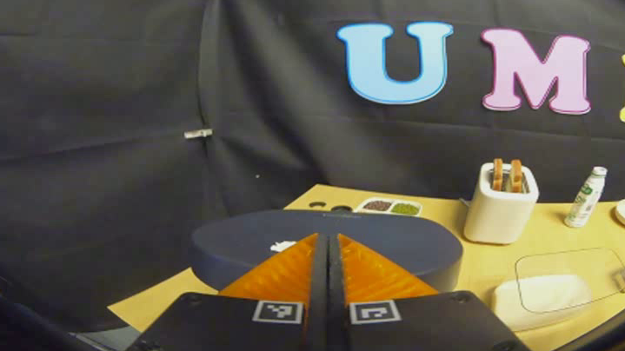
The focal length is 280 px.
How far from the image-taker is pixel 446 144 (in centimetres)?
77.2

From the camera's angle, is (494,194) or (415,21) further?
(415,21)

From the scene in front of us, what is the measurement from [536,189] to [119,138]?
1167mm

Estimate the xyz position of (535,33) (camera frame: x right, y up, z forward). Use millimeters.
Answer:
(644, 434, 496)

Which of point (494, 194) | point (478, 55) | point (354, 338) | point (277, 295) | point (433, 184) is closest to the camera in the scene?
point (354, 338)

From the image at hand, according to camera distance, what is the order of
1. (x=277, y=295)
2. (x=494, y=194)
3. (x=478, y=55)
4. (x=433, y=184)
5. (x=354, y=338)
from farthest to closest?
(x=433, y=184) → (x=478, y=55) → (x=494, y=194) → (x=277, y=295) → (x=354, y=338)

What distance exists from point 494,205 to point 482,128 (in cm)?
35.5

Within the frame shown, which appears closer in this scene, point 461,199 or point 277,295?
point 277,295

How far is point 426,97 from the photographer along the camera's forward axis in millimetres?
732

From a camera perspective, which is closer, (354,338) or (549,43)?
(354,338)

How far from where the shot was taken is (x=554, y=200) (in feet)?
2.169

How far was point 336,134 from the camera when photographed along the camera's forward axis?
2.908 feet

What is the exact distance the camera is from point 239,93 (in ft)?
3.095

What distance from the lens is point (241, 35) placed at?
0.834 m

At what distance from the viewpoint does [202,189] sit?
110.2 centimetres

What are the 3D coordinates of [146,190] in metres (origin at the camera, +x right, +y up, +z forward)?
(-0.607, -0.084, 0.887)

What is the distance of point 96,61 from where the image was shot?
1.965 feet

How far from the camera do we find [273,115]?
93.1cm

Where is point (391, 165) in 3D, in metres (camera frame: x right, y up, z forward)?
(0.256, 0.033, 0.873)

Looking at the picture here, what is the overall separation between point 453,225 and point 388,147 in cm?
35.3

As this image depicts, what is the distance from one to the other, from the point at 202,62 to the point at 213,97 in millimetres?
168

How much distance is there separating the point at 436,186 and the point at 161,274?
113.6cm

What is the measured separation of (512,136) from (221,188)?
1.146 m
